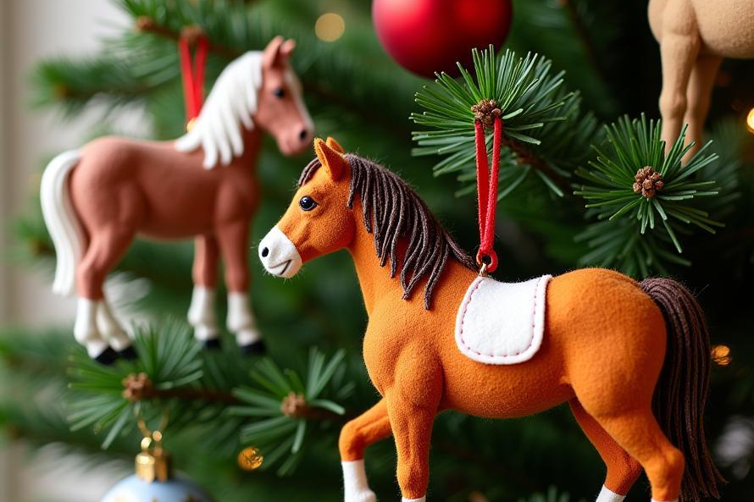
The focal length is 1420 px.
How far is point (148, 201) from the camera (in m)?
0.528
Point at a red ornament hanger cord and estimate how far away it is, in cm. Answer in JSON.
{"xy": [488, 195], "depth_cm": 45.1}
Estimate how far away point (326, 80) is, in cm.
58.6
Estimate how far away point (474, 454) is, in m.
0.552
